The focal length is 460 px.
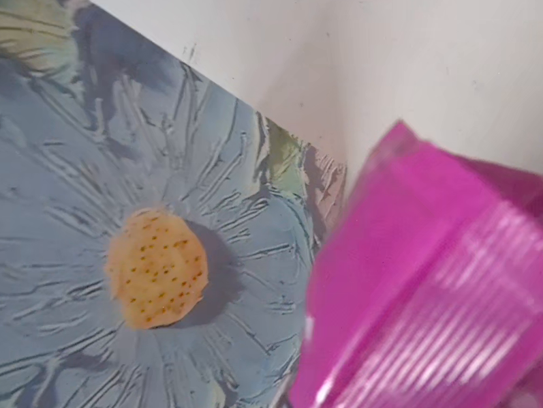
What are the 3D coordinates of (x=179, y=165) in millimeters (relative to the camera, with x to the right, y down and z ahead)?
(-28, -11, 177)

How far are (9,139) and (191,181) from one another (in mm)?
53

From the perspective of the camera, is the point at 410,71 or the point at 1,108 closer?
the point at 1,108

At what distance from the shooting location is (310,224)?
0.227 m

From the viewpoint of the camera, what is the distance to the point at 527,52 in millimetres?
211

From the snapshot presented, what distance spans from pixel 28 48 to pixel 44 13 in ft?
0.038

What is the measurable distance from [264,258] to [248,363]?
41 mm

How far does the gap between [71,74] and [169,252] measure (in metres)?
0.054

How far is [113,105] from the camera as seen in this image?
16.2 cm

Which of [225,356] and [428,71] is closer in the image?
[225,356]

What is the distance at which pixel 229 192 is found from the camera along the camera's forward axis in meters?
0.192

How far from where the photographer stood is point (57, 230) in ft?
0.485

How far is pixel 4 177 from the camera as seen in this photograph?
141 mm

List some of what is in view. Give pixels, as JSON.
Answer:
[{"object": "purple packet", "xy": [469, 328]}]

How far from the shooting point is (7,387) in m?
0.138

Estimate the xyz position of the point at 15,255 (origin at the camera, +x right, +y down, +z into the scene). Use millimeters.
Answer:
(-62, 14, 141)

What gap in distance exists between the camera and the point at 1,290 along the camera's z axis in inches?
5.43
